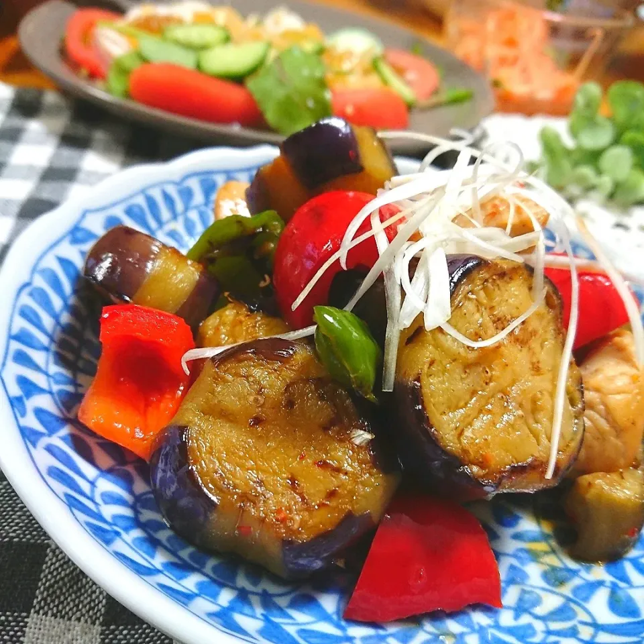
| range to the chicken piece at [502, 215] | 22.6 cm. |
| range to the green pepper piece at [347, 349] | 18.9 cm. |
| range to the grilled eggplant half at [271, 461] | 19.3 cm. |
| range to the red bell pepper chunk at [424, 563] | 19.5 cm. |
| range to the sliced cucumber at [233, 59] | 41.7 cm. |
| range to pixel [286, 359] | 19.8 cm. |
